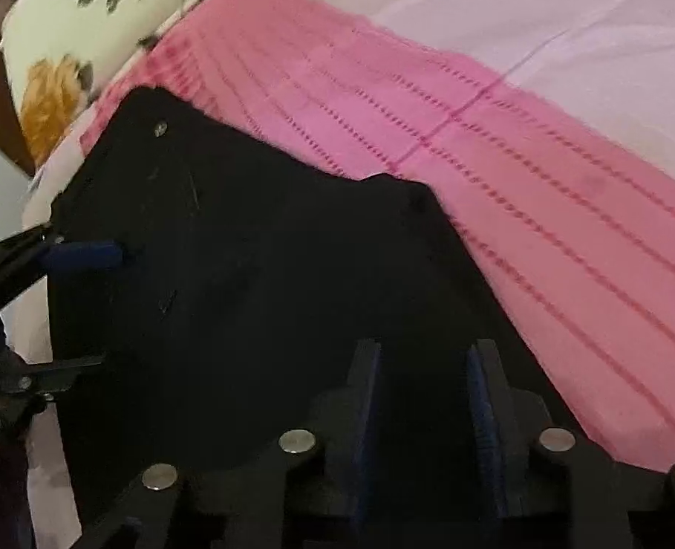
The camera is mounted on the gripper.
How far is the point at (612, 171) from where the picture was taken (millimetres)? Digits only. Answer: 156
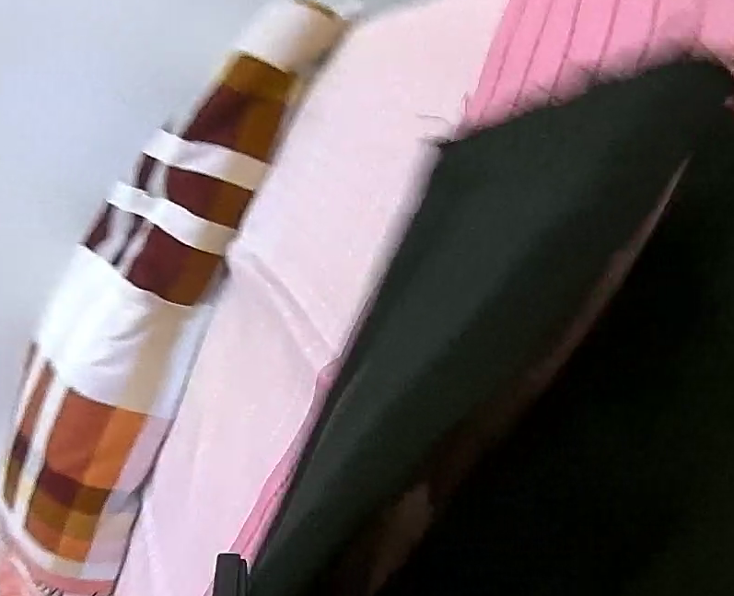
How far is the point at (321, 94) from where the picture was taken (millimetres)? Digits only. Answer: 424
